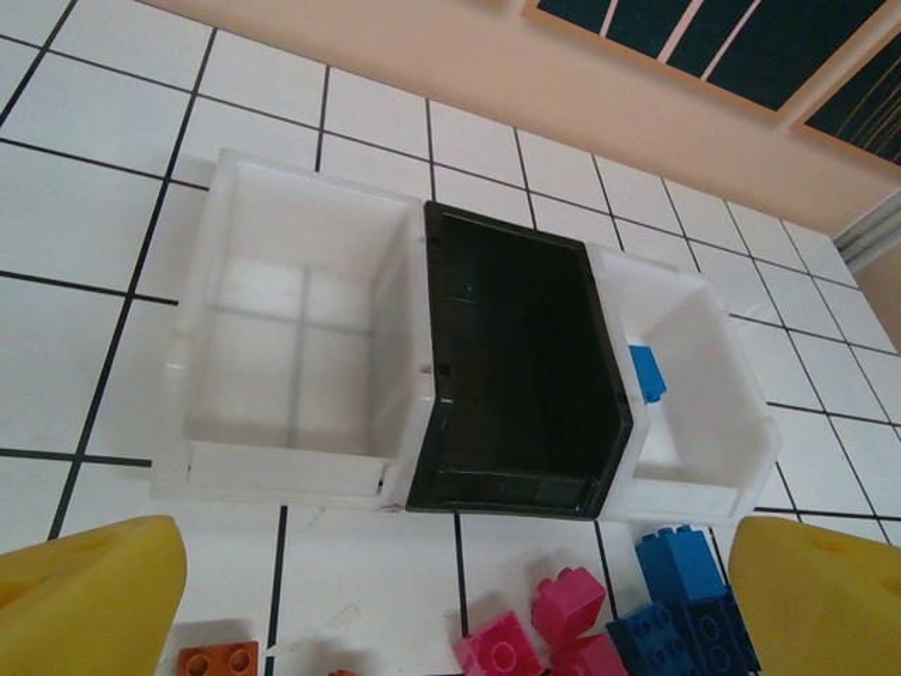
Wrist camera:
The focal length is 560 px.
<question>Suppose someone stood far beyond both objects, looking straight back toward the camera. Which would be nearer to them, the stray blue brick at (652, 383) or the brown-orange lego at (220, 655)?</question>
<answer>the stray blue brick</answer>
<question>Suppose a hand passes sideways just in front of the lens, blocking the small blue plastic brick at (680, 571) later than the brown-orange lego at (220, 655). From which side, right or left, did it enter?</question>
<answer>left</answer>
<question>Pushing a blind up over this picture from the bottom, which disappears first: the small blue plastic brick at (680, 571) or the stray blue brick at (652, 383)?</question>
<answer>the small blue plastic brick</answer>
<question>Trimming the picture strip by strip from its top, does the small blue plastic brick at (680, 571) survive longer than the stray blue brick at (652, 383)?</question>
<answer>yes</answer>
<question>Suppose the photo fades out column by column, beginning on the right. Is the white bin at (301, 387) gone before the middle of the picture?</question>
<answer>no</answer>
<question>Viewing this photo upside down, on which side of the brown-orange lego at (220, 655) does the stray blue brick at (652, 383) appear: left or right?</question>
<answer>left</answer>
